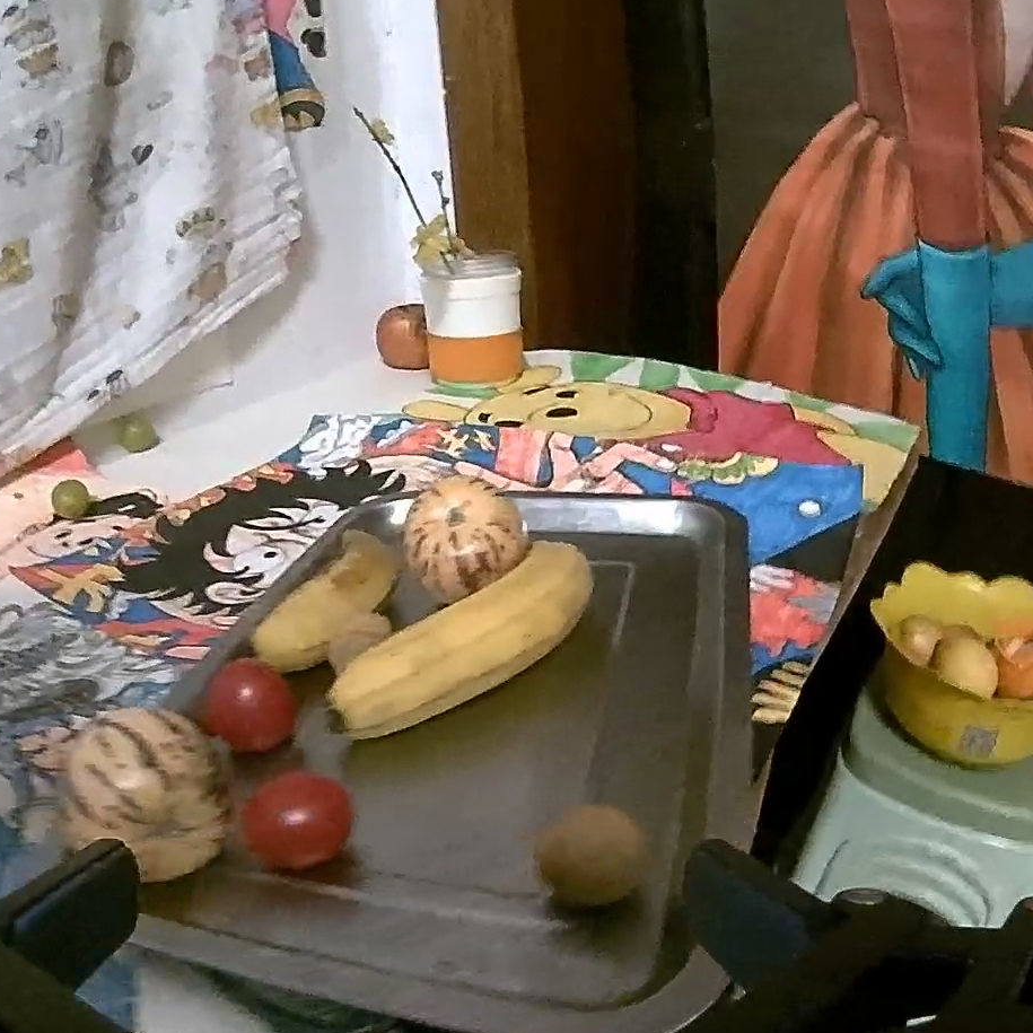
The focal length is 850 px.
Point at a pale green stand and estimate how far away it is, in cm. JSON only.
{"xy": [955, 815], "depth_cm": 57.4}
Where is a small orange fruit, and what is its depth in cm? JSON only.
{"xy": [402, 335], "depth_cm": 71.3}
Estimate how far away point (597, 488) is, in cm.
43.5
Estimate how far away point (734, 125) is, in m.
0.677
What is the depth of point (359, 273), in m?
0.729
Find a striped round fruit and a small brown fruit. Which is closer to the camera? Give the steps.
Striped round fruit: pixel (464, 539), depth ≈ 33.4 cm
Small brown fruit: pixel (591, 855), depth ≈ 20.5 cm
Compare the depths: 20.5 < 33.4
Answer: small brown fruit
